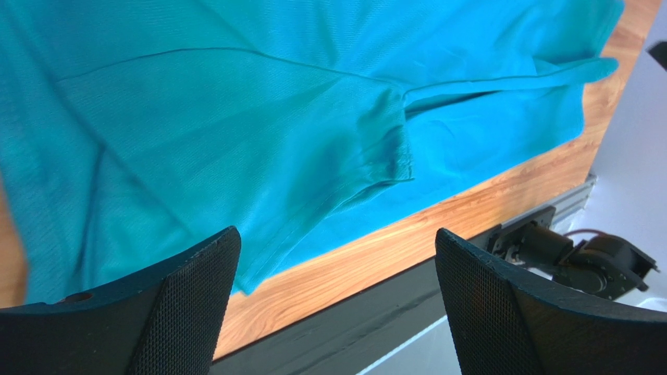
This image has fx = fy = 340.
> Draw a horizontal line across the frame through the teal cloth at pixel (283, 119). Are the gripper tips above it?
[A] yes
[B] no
[B] no
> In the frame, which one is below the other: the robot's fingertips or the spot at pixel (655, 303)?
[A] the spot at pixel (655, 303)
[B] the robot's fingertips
[A] the spot at pixel (655, 303)
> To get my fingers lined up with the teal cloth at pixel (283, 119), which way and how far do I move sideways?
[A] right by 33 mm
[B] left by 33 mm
[B] left by 33 mm
